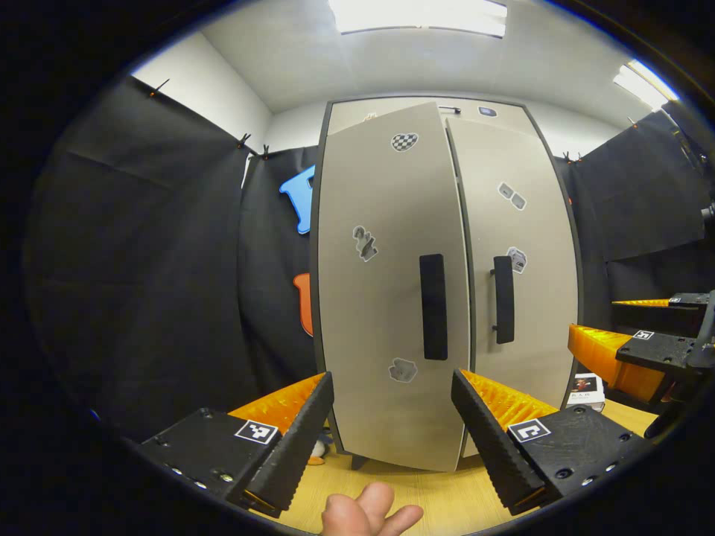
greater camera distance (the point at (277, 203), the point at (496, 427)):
The point at (277, 203)
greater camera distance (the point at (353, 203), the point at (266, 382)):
The point at (266, 382)
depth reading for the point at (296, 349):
1176 millimetres
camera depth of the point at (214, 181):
1181 millimetres
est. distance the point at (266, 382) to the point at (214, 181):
1363 millimetres
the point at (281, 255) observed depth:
1250 millimetres
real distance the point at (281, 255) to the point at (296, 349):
570 millimetres
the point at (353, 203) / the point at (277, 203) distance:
1050 millimetres
